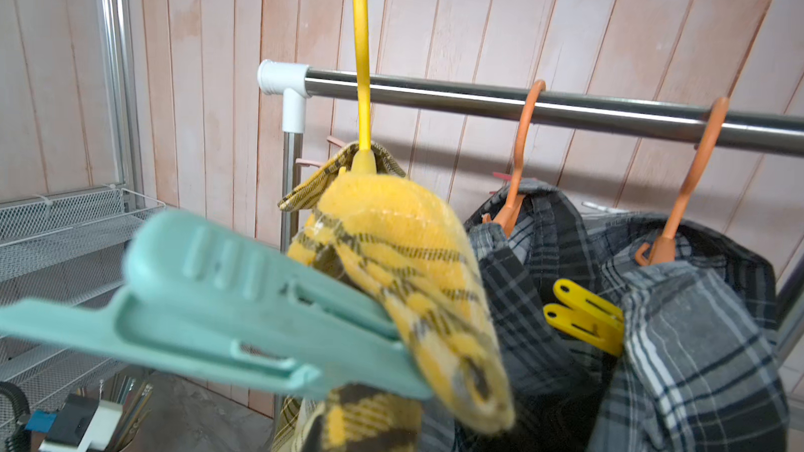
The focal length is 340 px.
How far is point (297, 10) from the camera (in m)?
0.54
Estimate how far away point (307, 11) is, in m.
0.53
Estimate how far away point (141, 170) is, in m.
0.74
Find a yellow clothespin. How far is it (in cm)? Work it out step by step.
Pixel: (589, 317)
Edges: (578, 338), (599, 296)
Span in pixels = √((599 - 578)² + (338 - 296)²) = 47 px
Physical span ≈ 2.4 cm
Distance = focal length · physical span / span in pixels = 340 · 2.4 / 47 = 17.4 cm
